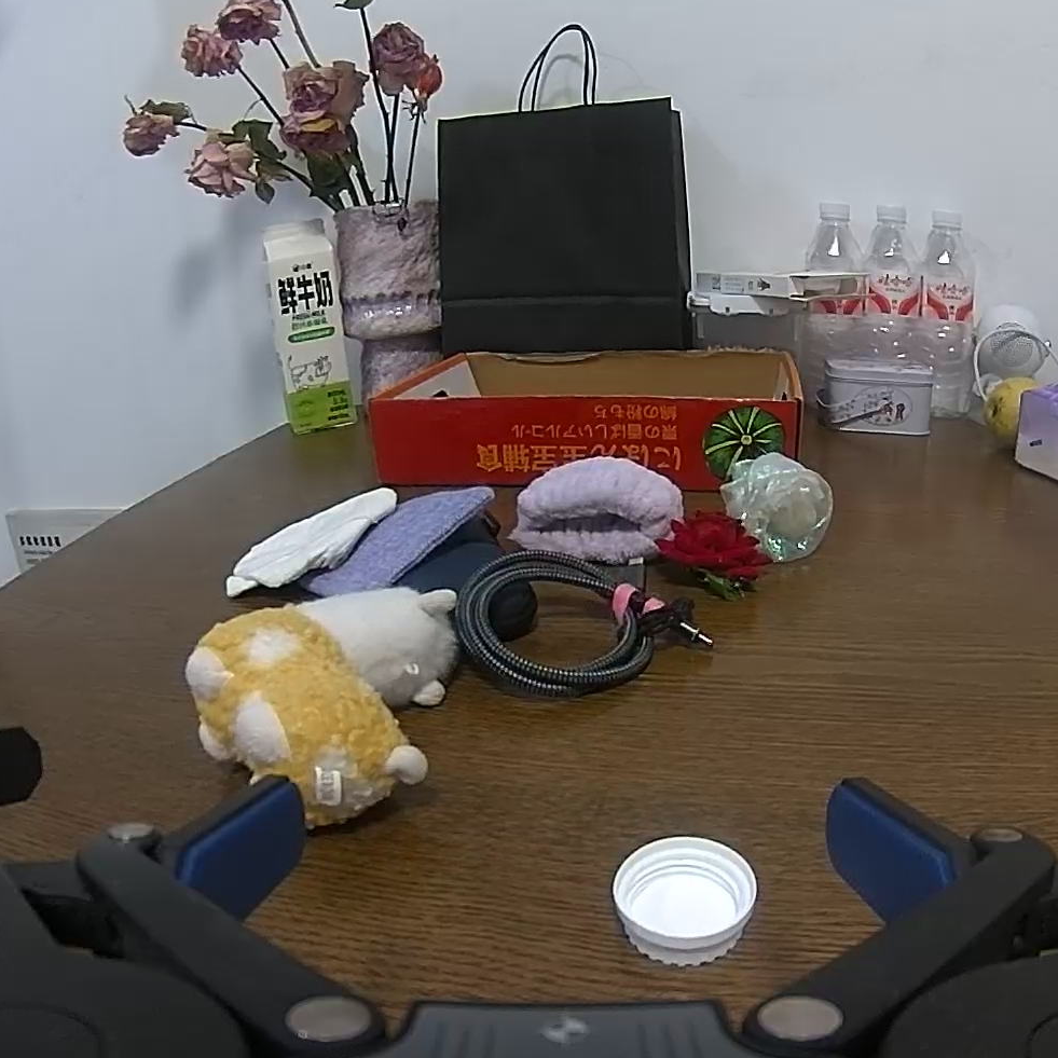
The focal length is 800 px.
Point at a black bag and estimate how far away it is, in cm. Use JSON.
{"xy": [563, 208], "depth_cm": 73.5}
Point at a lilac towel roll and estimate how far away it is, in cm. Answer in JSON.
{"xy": [599, 510], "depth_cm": 45.1}
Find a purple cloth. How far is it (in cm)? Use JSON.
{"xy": [418, 524], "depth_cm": 43.0}
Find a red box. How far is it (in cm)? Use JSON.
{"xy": [485, 417], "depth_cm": 58.7}
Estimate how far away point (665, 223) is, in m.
0.711
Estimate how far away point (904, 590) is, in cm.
42.4
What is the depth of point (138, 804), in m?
0.285
